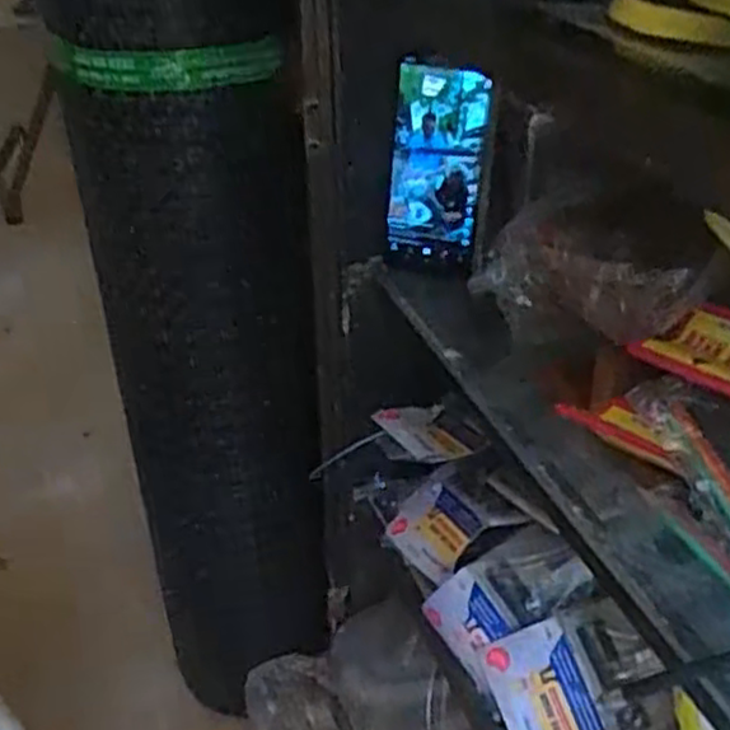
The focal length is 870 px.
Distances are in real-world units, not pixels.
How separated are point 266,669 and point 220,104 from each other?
684 millimetres

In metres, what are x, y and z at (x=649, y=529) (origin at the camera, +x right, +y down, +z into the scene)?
(0.151, 0.087, 0.451)

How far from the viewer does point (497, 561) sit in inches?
25.85

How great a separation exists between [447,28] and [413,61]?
0.171 feet

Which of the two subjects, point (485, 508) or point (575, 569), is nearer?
point (575, 569)

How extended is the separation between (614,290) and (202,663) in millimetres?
834

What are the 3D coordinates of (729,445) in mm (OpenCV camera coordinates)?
(169, 37, 396)

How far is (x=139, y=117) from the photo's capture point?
77.2cm

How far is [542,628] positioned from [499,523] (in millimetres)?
104

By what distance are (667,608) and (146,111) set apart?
58.7cm

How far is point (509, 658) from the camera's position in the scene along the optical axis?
638mm

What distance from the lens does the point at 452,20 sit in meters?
0.61

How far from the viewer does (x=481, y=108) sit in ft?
2.20

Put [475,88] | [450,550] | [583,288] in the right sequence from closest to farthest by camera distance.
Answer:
[583,288], [475,88], [450,550]

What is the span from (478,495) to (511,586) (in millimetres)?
115

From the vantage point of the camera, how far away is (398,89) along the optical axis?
696 millimetres

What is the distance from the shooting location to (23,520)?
1.57 meters

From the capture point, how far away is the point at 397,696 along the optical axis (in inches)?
33.15

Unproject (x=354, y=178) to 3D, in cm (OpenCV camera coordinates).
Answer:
(-0.8, -15.0, 72.9)

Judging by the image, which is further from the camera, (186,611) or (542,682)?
(186,611)

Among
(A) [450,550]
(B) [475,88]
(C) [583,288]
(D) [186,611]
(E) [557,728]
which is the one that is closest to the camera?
(C) [583,288]

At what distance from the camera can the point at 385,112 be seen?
0.71 metres
